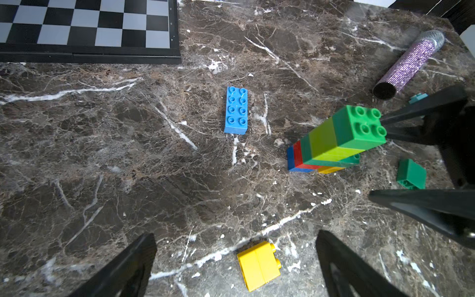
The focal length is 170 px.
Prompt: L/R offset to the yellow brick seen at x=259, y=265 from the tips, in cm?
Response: Right 2.9 cm

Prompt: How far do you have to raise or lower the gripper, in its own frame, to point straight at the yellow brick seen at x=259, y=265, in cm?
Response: Down 10.5 cm

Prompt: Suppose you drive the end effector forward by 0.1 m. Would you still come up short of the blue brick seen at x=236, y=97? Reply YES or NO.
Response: YES

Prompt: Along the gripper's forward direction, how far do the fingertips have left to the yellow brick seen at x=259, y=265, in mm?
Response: Roughly 44 mm

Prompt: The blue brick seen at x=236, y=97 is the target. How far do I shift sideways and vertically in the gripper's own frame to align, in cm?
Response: Right 0.5 cm and up 3.4 cm

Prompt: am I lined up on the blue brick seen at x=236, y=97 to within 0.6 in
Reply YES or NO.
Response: NO

